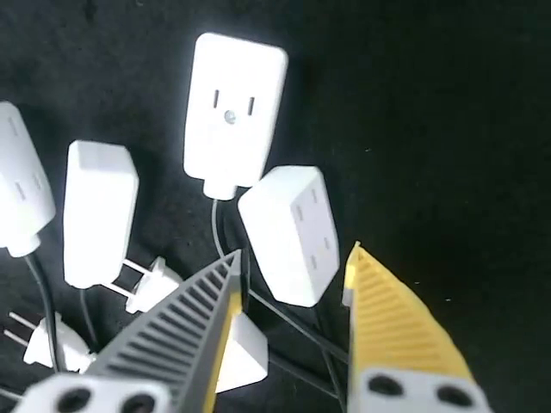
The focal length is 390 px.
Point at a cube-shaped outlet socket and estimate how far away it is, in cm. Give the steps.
Position in the image: (288, 233)
Edge pixels: (274, 167), (307, 307)
Apparent span = √((307 − 274)² + (307 − 167)²) = 144 px
Physical span ≈ 5.4 cm
Distance from the camera = focal length × physical span ÷ apparent span = 390 × 5.4 ÷ 144 = 14.6 cm
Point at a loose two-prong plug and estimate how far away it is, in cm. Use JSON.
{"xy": [153, 288], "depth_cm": 16.0}
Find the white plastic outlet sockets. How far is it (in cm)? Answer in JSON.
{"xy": [234, 113], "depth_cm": 13.3}
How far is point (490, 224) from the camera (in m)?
0.165
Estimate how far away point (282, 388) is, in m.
0.193
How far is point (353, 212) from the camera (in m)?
0.164
